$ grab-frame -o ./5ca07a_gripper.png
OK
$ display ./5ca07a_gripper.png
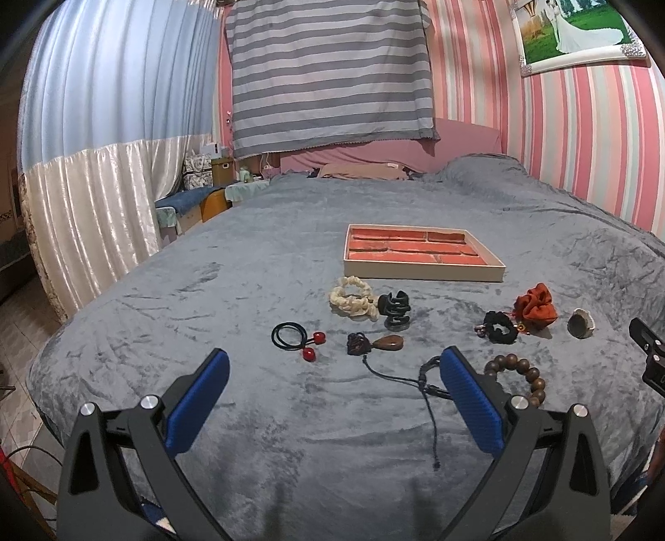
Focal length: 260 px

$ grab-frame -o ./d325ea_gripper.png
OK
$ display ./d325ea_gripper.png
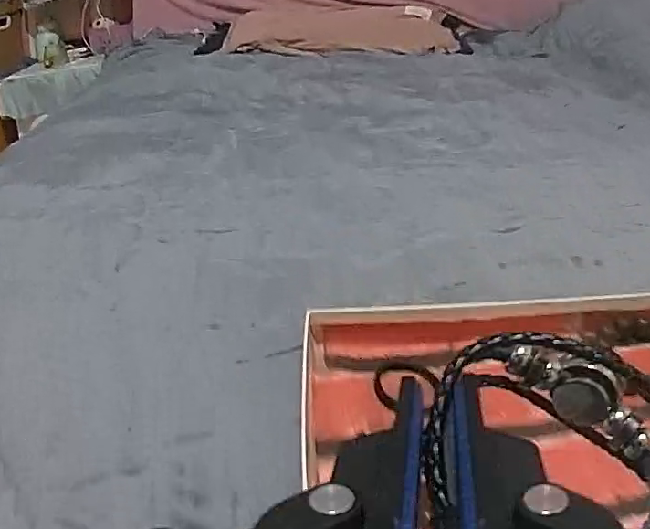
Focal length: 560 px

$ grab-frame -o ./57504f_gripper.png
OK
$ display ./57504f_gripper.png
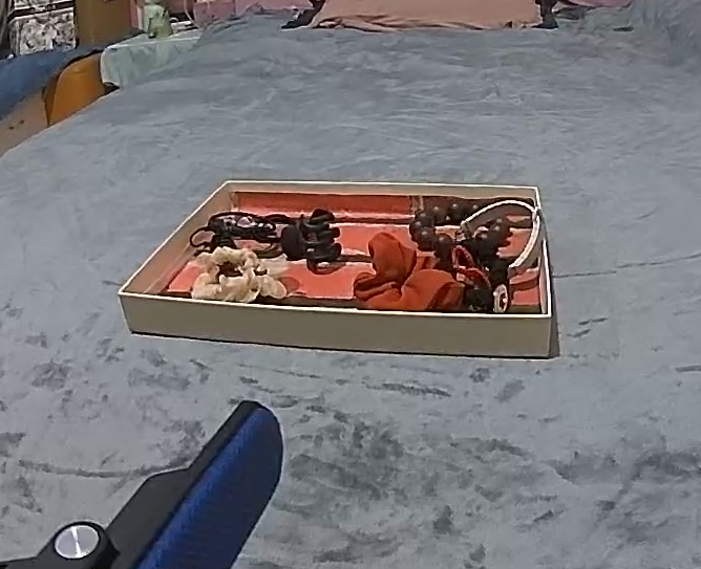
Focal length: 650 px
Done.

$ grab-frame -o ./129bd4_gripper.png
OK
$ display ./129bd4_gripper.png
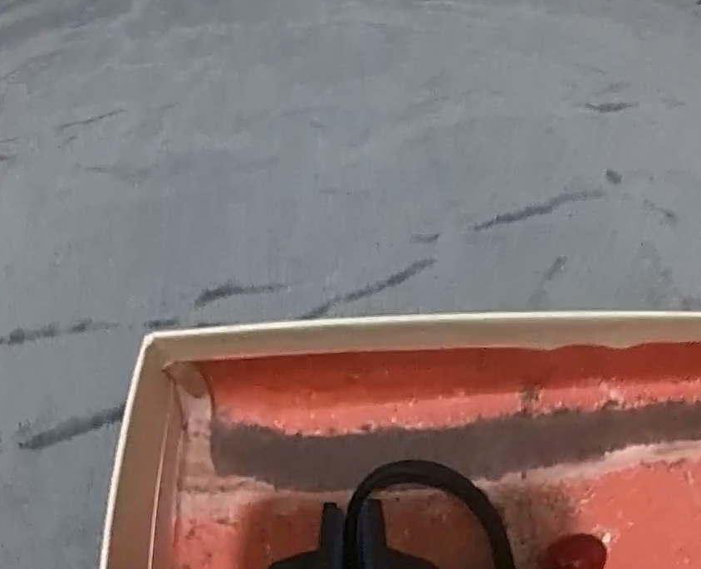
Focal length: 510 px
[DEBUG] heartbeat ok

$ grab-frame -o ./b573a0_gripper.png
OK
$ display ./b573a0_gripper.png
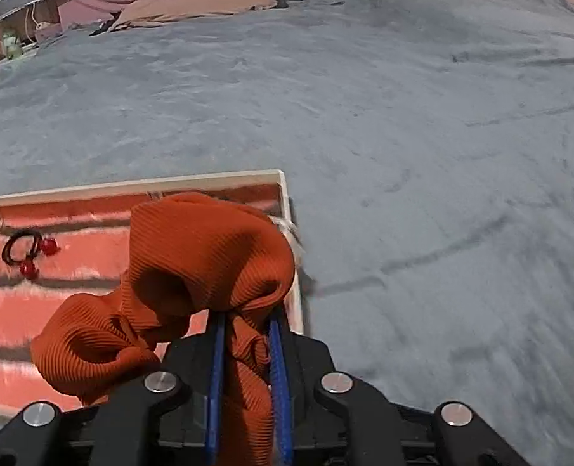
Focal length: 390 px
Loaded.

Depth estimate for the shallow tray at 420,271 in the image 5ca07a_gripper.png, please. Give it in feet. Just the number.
1.5
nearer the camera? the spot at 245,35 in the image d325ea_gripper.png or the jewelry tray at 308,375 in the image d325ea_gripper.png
jewelry tray at 308,375 in the image d325ea_gripper.png
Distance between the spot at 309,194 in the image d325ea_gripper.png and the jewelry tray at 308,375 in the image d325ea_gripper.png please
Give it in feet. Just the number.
1.1
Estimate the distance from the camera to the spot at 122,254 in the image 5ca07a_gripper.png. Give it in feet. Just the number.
3.7
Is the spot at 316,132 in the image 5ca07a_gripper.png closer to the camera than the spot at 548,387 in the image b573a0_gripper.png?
no
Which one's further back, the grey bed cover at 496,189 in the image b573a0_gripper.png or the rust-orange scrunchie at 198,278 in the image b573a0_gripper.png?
grey bed cover
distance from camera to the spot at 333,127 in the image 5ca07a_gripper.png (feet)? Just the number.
6.1
